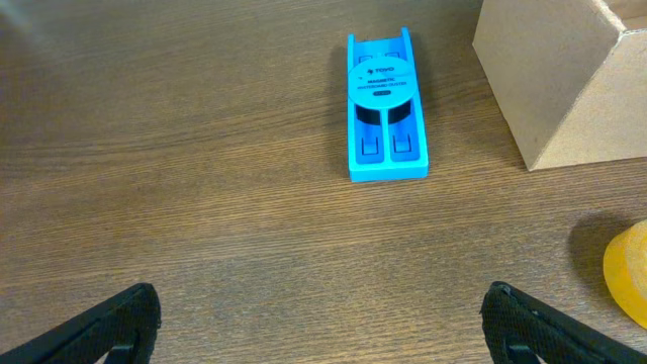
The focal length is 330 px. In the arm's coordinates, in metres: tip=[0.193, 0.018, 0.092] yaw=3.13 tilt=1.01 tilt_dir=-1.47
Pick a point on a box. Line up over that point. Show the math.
Box: pixel (560, 49)
Going straight down, the gripper lands at: (355, 338)
Error right in the picture: about 0.117 m
Error up in the picture: about 0.123 m
Picture right, in the arm's axes = (cos(yaw), sin(yaw)) = (cos(3.13), sin(3.13)) = (-1.000, 0.012)
Picture up, in the arm's axes = (-sin(yaw), cos(yaw)) = (-0.012, -1.000)
Move = error right * picture right + error up * picture up = 0.117 * (-1.000, 0.012) + 0.123 * (-0.012, -1.000) = (-0.118, -0.122) m
Target = tip + move = (0.193, 0.018) + (-0.118, -0.122) = (0.075, -0.104) m
Length of the move = sqrt((-0.118)^2 + (-0.122)^2) = 0.170 m
Already lined up (within 0.02 m)? 0.170 >= 0.02, so no
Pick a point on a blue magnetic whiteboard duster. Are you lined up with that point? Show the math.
Blue magnetic whiteboard duster: pixel (387, 138)
Going straight down, the gripper lands at: (355, 338)
Error right in the picture: about 0.029 m
Error up in the picture: about 0.120 m
Picture right, in the arm's axes = (cos(yaw), sin(yaw)) = (cos(3.13), sin(3.13)) = (-1.000, 0.012)
Picture up, in the arm's axes = (-sin(yaw), cos(yaw)) = (-0.012, -1.000)
Move = error right * picture right + error up * picture up = 0.029 * (-1.000, 0.012) + 0.120 * (-0.012, -1.000) = (-0.030, -0.120) m
Target = tip + move = (0.193, 0.018) + (-0.030, -0.120) = (0.163, -0.102) m
Length of the move = sqrt((-0.030)^2 + (-0.120)^2) = 0.124 m
Lined up (within 0.02 m)? 0.124 >= 0.02, so no
